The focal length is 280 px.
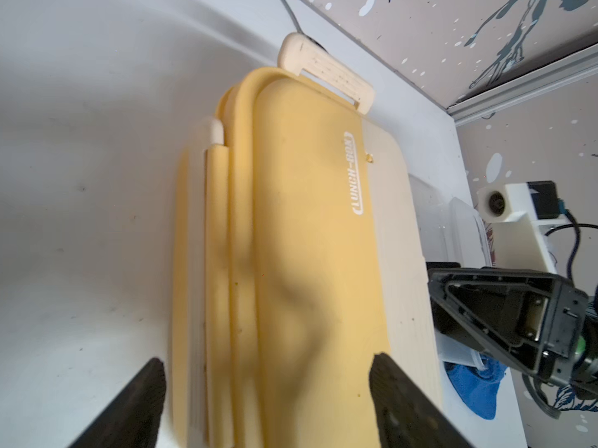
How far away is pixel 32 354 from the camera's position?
10.7 centimetres

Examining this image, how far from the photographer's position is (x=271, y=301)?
0.325 feet

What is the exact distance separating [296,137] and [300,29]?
9.34 inches

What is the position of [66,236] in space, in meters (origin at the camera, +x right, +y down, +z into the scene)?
(-0.112, 0.006, 0.121)

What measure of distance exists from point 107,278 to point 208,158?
0.274 ft

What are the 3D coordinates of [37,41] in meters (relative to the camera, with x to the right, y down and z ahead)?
(-0.133, -0.087, 0.122)

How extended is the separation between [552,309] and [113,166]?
293mm

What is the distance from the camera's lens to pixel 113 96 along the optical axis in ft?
0.477

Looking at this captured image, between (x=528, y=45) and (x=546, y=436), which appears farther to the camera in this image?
(x=546, y=436)

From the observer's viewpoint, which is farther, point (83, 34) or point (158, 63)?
point (158, 63)

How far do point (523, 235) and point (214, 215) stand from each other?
0.274 metres

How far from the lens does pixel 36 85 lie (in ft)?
0.392

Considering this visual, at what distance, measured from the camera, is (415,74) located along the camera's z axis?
58.8cm

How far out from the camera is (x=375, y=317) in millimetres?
135

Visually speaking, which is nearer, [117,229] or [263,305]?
[263,305]

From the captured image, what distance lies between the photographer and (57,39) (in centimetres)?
12.8

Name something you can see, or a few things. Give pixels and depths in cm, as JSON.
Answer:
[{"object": "end latch", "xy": [326, 72], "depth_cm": 16.5}]

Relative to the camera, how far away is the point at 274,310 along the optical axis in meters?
0.099
